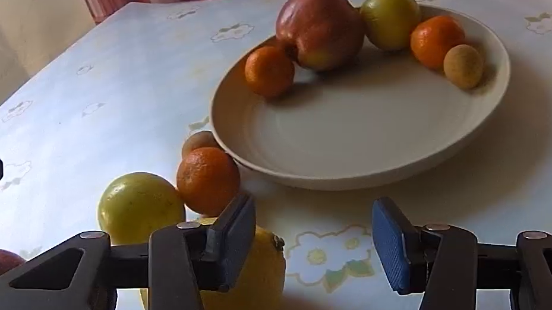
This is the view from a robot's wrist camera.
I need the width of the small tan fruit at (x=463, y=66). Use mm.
Looks like 27 millimetres.
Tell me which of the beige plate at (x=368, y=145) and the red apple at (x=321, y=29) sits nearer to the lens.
The beige plate, by the look of it.
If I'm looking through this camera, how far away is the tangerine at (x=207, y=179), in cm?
22.9 centimetres from the camera.
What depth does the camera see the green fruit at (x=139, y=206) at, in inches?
Close to 8.2 inches.
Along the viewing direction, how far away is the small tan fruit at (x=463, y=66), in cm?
The depth is 26.6 centimetres.
